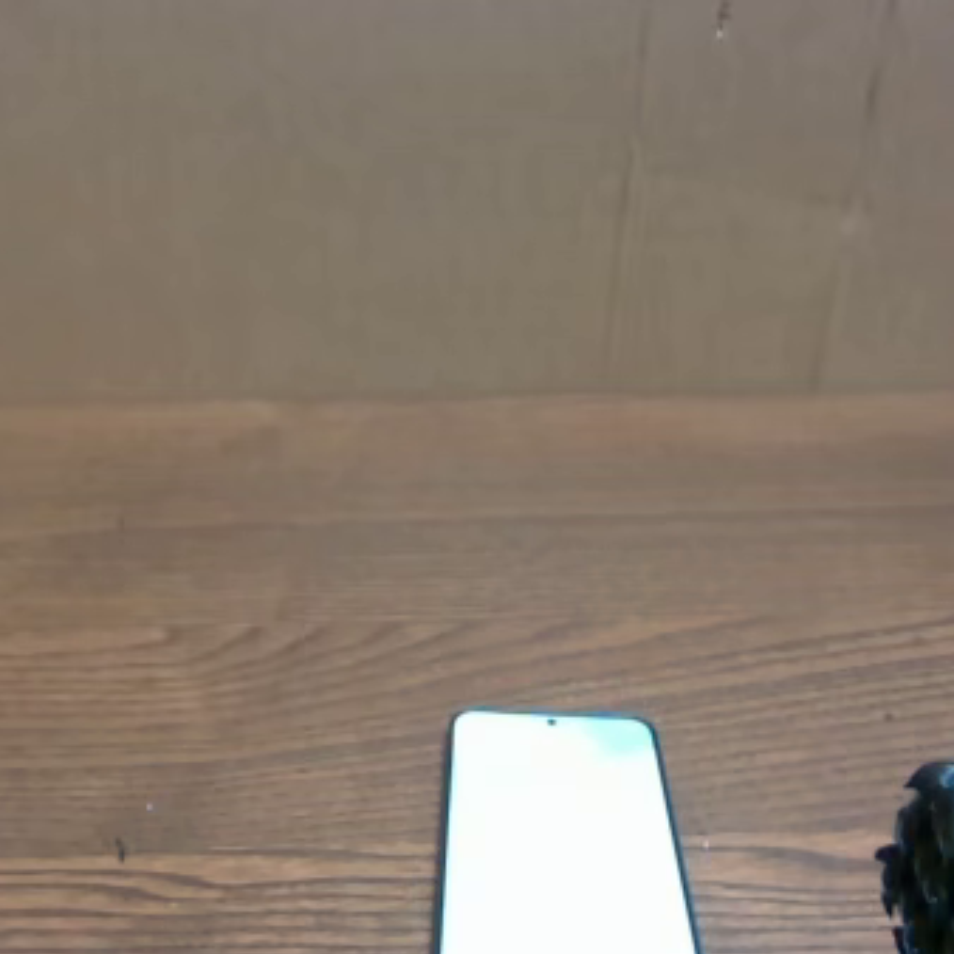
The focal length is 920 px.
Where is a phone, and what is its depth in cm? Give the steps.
Pixel: (568, 915)
Edges: (441, 863), (681, 863)
Span in pixels = 681 − 441 = 240 px
Physical span ≈ 7.5 cm
Distance = focal length × physical span / span in pixels = 920 × 7.5 / 240 = 28.8 cm
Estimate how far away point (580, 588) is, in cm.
42.7
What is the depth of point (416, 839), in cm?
30.3
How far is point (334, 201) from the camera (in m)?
0.567
